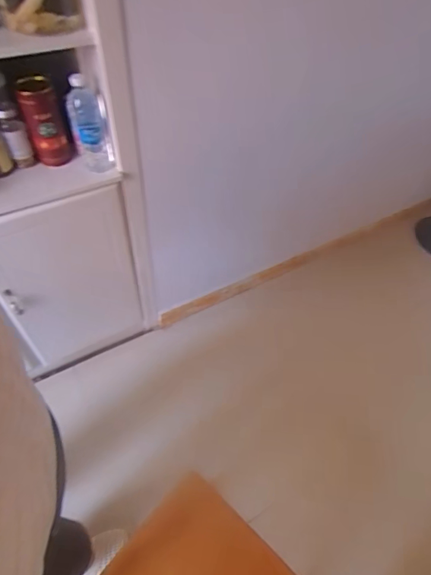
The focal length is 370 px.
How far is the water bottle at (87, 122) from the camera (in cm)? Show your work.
Edges: (76, 72), (101, 172)
Physical size ~ 24.9 cm
Size in the image = sqrt((101 - 76)**2 + (172 - 72)**2) = 103 px
Distance = focal length * physical size / size in the image = 370 * 24.9 / 103 = 89.4 cm
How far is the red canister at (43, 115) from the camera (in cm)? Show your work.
Edges: (29, 76), (57, 166)
Physical size ~ 23.1 cm
Size in the image = sqrt((57 - 29)**2 + (166 - 76)**2) = 94 px
Distance = focal length * physical size / size in the image = 370 * 23.1 / 94 = 90.9 cm
